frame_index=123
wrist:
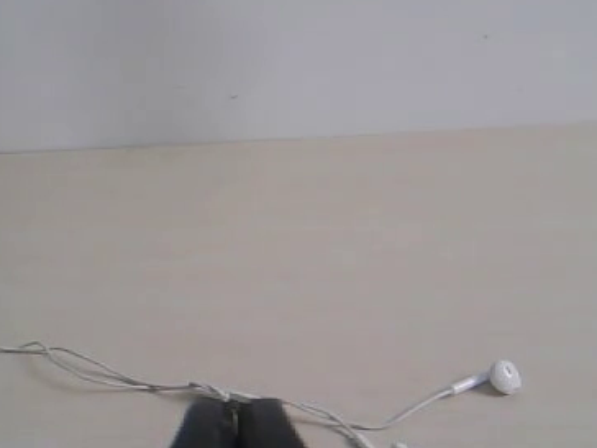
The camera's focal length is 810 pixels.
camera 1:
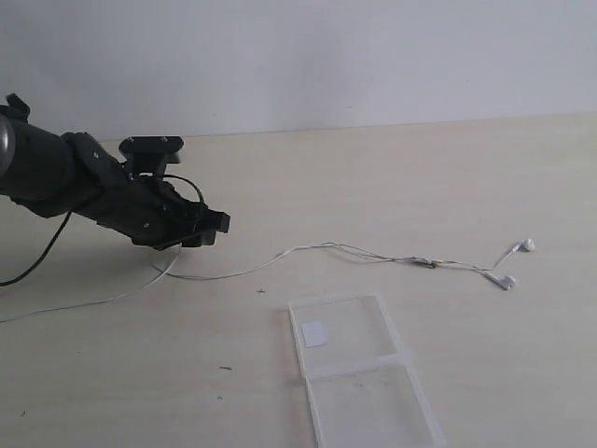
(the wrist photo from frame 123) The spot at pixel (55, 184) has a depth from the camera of 68.7 cm.
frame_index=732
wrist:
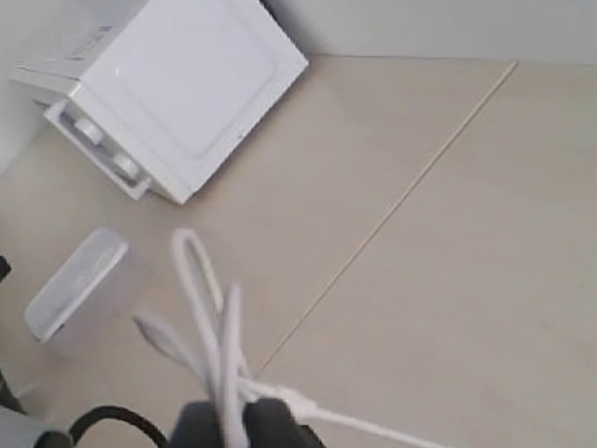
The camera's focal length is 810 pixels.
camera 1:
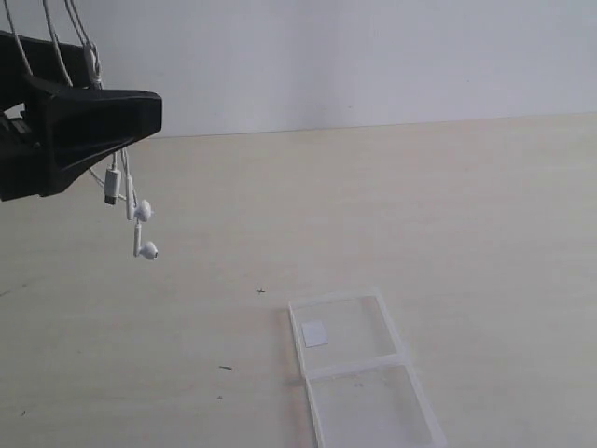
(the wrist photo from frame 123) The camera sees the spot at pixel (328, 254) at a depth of 55.4 cm.
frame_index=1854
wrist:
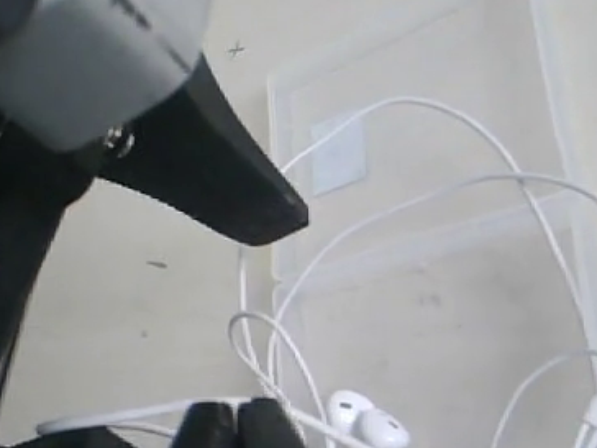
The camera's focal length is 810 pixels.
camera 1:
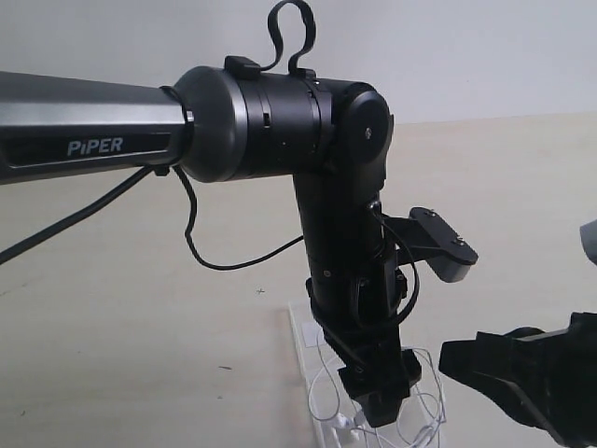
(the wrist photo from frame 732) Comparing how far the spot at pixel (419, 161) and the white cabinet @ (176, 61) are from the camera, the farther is the white cabinet @ (176, 61).
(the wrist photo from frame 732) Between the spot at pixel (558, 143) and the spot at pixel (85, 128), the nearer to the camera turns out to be the spot at pixel (558, 143).
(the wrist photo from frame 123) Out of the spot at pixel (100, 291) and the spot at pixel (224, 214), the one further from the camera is the spot at pixel (224, 214).
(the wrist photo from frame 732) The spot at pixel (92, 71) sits 109.8 cm from the camera.
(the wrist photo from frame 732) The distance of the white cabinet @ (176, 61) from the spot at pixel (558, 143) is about 56.8 cm.
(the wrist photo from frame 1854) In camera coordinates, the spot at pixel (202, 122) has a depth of 16.5 cm.
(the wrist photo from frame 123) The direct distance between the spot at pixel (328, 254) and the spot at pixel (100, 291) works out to 15.6 cm.
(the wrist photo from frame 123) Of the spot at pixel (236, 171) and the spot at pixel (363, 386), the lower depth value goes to the spot at pixel (363, 386).
